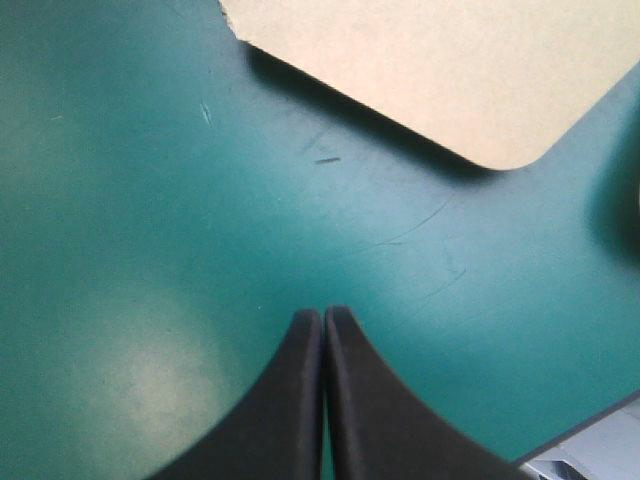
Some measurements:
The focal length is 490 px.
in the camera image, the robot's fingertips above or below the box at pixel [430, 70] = Below.
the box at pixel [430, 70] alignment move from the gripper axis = 0.042 metres to the right, 0.057 metres up.
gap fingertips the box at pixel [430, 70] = 0.115 metres.
